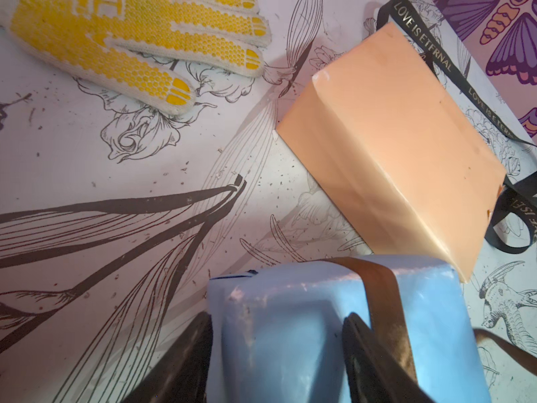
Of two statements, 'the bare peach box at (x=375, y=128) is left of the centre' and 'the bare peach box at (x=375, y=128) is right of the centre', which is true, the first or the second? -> The second
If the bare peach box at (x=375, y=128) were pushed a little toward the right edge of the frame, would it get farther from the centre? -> Yes
